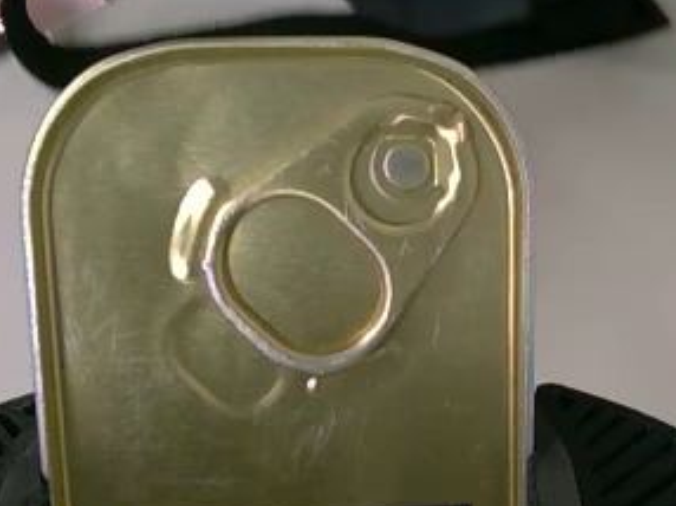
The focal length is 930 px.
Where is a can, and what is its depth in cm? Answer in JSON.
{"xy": [280, 225], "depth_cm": 10.1}
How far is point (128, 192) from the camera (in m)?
0.100
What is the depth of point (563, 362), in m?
0.261
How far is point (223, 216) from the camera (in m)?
0.101
